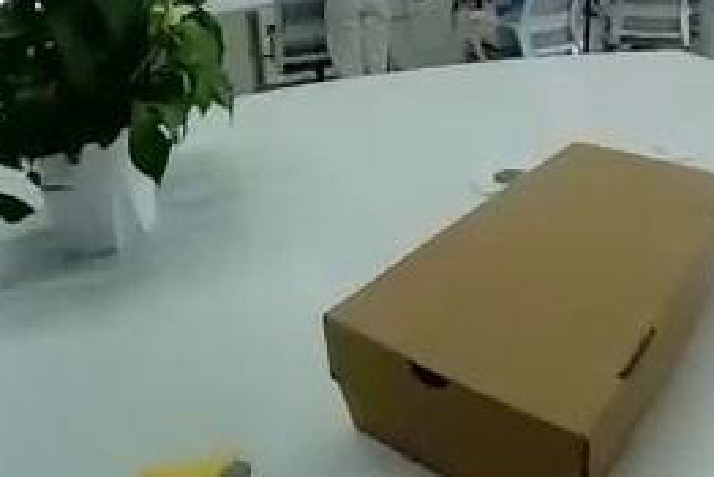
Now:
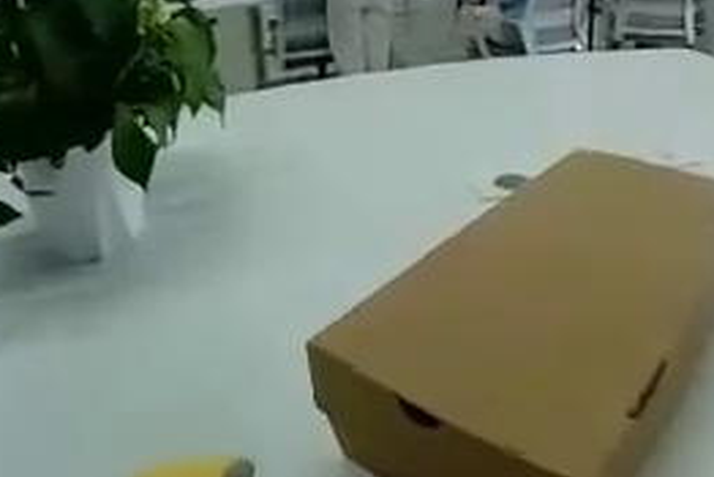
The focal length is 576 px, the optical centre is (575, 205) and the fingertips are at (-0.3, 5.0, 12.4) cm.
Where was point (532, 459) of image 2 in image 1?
[531, 410]
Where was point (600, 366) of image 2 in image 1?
[593, 334]
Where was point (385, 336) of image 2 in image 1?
[395, 310]
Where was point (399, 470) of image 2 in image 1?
[406, 435]
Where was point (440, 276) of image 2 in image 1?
[442, 259]
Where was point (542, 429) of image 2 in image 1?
[541, 387]
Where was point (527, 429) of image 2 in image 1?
[526, 387]
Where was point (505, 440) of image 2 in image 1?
[506, 395]
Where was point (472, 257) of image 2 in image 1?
[471, 243]
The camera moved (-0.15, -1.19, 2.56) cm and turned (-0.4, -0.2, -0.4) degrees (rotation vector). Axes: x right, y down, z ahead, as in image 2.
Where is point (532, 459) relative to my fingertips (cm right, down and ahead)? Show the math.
Same point in image 1: (531, 410)
Lens distortion: too large to triangulate
Depth: about 20.5 cm
Right of the camera: about -1.6 cm
Down from the camera: about 9.7 cm
Offset = (right, down, depth) - fingertips = (-1.6, 9.7, 20.5) - (-0.3, 5.0, 12.4) = (-1.3, 4.7, 8.1) cm
Would closing now pinch that exact spot? no
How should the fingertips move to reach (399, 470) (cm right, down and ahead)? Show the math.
Same point in image 1: (406, 435)
Lens distortion: too large to triangulate
Depth: about 26.6 cm
Right of the camera: about -9.1 cm
Down from the camera: about 13.7 cm
Offset = (right, down, depth) - fingertips = (-9.1, 13.7, 26.6) - (-0.3, 5.0, 12.4) = (-8.8, 8.7, 14.2) cm
Would closing now pinch that exact spot? no
